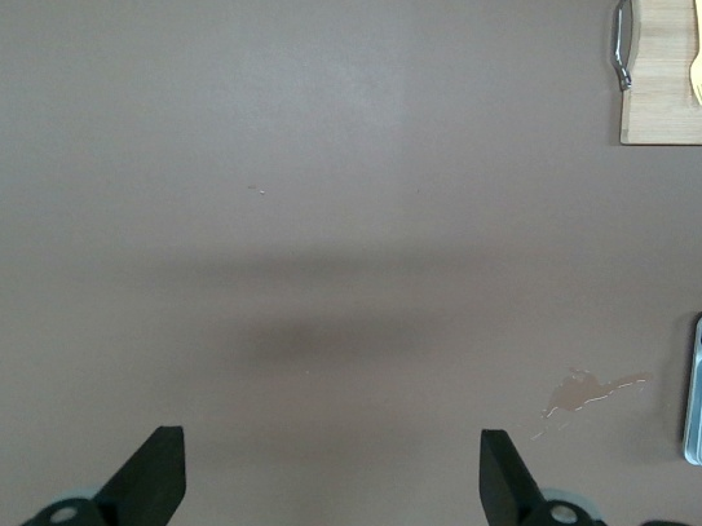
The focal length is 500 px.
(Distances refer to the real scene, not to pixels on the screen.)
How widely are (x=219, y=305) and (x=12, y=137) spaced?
0.904 ft

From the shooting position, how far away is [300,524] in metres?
0.64

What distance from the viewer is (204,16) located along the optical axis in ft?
1.67

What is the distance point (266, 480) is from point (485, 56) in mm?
557

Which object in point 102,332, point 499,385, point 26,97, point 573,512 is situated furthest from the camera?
point 499,385

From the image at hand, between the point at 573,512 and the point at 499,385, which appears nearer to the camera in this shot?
the point at 573,512

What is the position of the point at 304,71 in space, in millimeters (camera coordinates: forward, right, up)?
(525, -49, 202)

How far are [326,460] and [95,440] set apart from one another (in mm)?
275

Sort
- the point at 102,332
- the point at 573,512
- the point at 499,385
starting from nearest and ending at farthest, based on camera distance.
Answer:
the point at 573,512, the point at 102,332, the point at 499,385

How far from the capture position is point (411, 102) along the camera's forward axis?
0.54 m

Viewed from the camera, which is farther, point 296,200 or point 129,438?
point 129,438

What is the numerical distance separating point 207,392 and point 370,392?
19.2 cm

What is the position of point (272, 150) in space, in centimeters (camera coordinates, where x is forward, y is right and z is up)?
(54.0, -8.5, 12.1)

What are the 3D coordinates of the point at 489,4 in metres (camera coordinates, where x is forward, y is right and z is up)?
(0.519, 0.147, 0.275)

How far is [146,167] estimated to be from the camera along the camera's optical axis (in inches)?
21.18

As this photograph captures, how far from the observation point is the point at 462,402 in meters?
0.61

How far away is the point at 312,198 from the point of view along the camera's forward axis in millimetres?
553

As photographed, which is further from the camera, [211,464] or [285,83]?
[211,464]

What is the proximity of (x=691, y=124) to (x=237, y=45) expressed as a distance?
50.8cm

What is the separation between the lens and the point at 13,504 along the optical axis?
0.61 meters

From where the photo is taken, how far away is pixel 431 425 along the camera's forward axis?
619 millimetres

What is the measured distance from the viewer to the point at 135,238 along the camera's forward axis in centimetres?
55.3

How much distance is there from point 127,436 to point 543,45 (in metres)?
0.65
